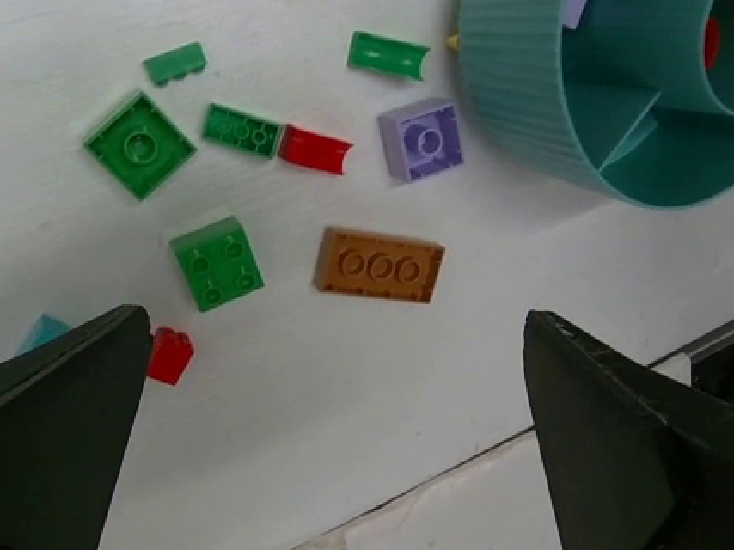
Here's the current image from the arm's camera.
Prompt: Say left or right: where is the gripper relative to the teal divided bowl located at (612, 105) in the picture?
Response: left

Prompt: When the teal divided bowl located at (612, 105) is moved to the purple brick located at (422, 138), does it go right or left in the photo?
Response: left

